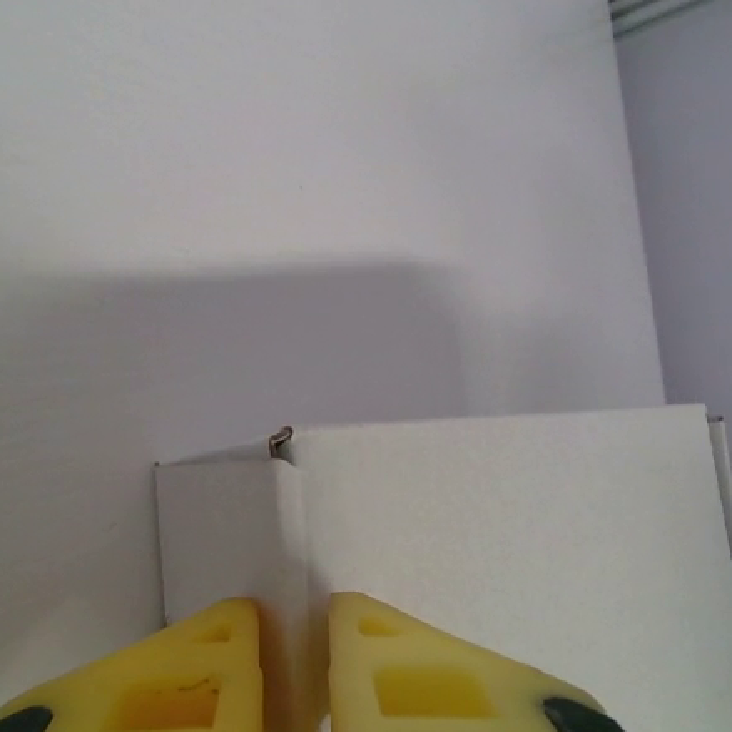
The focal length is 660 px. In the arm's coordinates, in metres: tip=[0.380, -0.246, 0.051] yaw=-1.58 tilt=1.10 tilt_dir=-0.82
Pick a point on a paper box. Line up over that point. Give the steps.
Paper box: pixel (512, 560)
Spot straight below the gripper: (112, 615)
Offset right in the picture: about 0.033 m
Offset up in the picture: about 0.010 m
Picture right, in the arm's axes = (cos(yaw), sin(yaw)) = (cos(-1.58), sin(-1.58)) = (-0.009, -1.000)
Picture up, in the arm's axes = (-sin(yaw), cos(yaw)) = (1.000, -0.009)
Move = offset right * picture right + offset up * picture up = 0.033 * (-0.009, -1.000) + 0.010 * (1.000, -0.009) = (0.010, -0.033) m
Goal = tip + move = (0.380, -0.246) + (0.010, -0.033) = (0.390, -0.279) m
Length of the move = sqrt(0.010^2 + (-0.033)^2) = 0.034 m
Lined up to begin with (within 0.02 m)? 0.034 >= 0.02, so no
